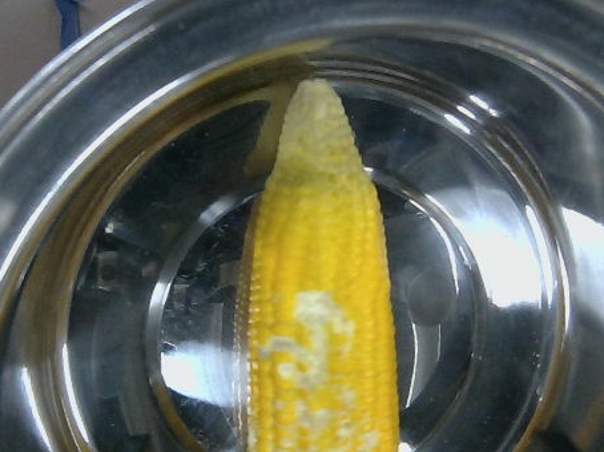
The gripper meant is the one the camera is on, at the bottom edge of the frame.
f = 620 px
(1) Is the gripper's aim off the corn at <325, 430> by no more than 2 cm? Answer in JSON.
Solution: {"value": true}
